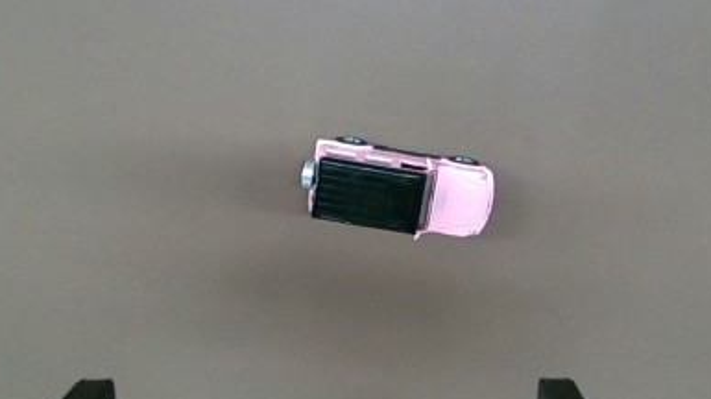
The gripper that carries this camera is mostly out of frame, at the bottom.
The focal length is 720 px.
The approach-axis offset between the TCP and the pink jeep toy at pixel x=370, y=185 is 300 millimeters.
